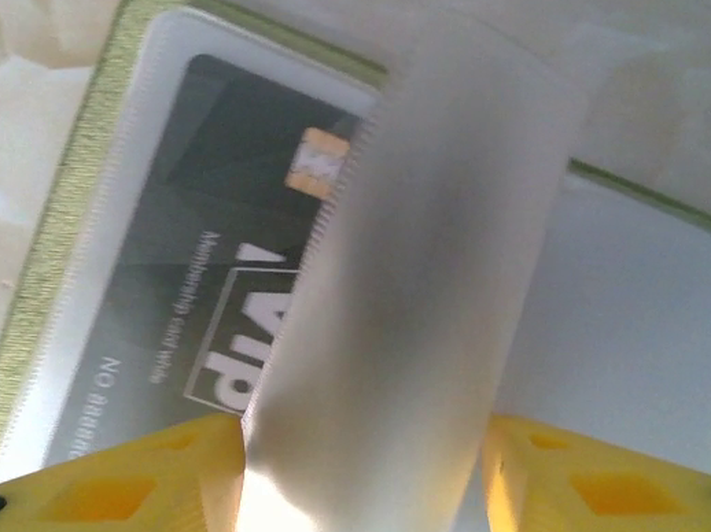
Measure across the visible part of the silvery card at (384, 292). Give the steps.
True size ≈ 4.1 cm
Opposite edges: (302, 262), (510, 340)
Apparent size = sqrt((510 - 302)^2 + (340 - 262)^2) = 222 px
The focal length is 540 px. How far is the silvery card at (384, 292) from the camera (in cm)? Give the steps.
Depth = focal length * true size / apparent size = 540 * 4.1 / 222 = 10.0 cm
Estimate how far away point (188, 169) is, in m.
0.09
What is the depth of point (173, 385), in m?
0.10
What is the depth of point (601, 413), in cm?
10.5
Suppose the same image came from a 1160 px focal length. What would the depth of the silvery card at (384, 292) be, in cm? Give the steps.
Depth = focal length * true size / apparent size = 1160 * 4.1 / 222 = 21.4 cm
